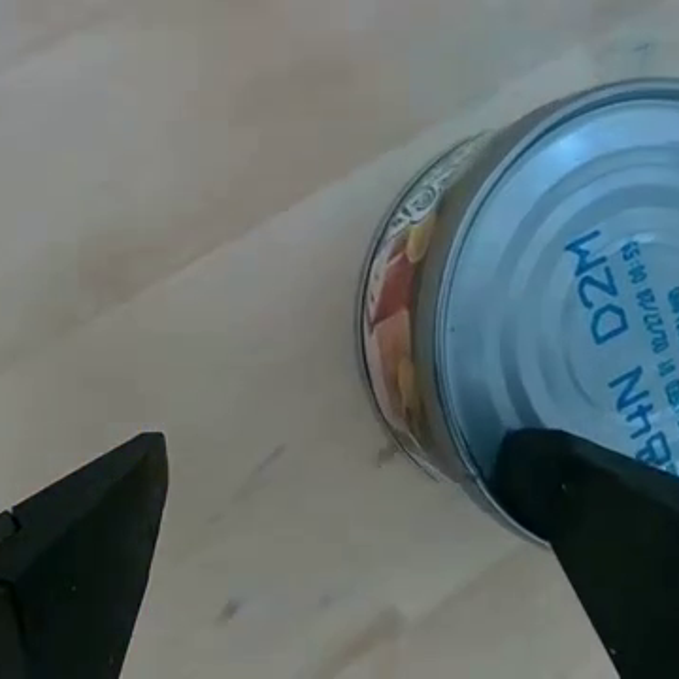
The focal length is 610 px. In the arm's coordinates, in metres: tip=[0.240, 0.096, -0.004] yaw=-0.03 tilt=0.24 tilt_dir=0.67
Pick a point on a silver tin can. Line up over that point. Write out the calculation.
Silver tin can: at (629, 283)
Spot straight below the gripper: (341, 441)
Offset right in the image ~ 0.052 m
Offset up in the image ~ 0.030 m
Image right, in the arm's axes = (cos(yaw), sin(yaw)) = (cos(-0.03), sin(-0.03)) = (1.000, -0.030)
Image up, in the arm's axes = (-sin(yaw), cos(yaw)) = (0.030, 1.000)
Move = offset right * image right + offset up * image up = 0.052 * (1.000, -0.030) + 0.030 * (0.030, 1.000) = (0.053, 0.028) m
New position = tip + move = (0.240, 0.096) + (0.053, 0.028) = (0.293, 0.124) m
Distance to move = sqrt(0.053**2 + 0.028**2) = 0.060 m
Lined up before the move (within 0.02 m)? 0.060 >= 0.02, so no
